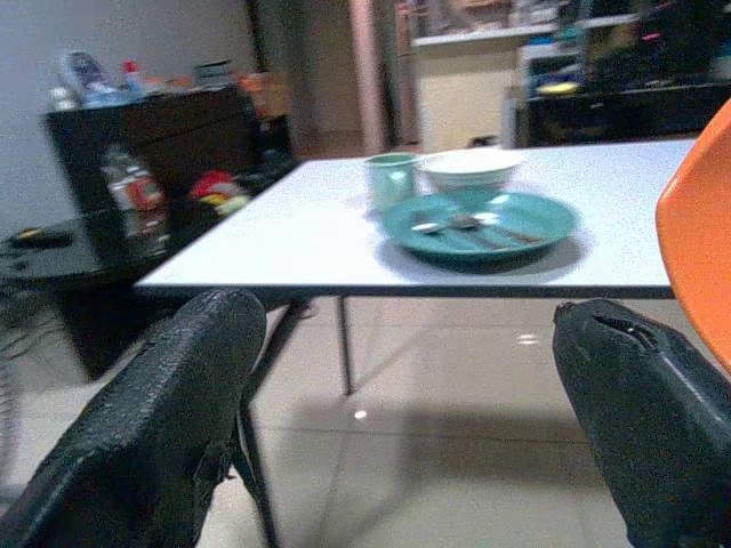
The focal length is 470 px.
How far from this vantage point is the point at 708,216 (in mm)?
173

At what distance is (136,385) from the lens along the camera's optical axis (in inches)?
2.47

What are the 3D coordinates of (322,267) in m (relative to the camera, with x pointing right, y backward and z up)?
(-0.063, -0.573, 0.007)

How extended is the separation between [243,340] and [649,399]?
0.070 meters

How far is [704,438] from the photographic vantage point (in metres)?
0.059

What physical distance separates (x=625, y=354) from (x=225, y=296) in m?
0.072

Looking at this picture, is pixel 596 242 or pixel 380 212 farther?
pixel 380 212

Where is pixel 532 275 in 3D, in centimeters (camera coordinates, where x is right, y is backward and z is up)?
(16.9, -49.6, -0.2)

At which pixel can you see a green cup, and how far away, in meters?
(392, 179), 0.686 meters

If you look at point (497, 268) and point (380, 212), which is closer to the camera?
point (497, 268)

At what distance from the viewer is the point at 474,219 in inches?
24.54

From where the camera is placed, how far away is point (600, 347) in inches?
3.22

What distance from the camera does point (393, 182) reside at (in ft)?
2.252

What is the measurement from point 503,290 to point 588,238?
0.172m

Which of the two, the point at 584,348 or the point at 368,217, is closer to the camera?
the point at 584,348

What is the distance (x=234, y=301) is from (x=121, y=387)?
0.095ft

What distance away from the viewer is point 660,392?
0.067m

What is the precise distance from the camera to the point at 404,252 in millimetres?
575
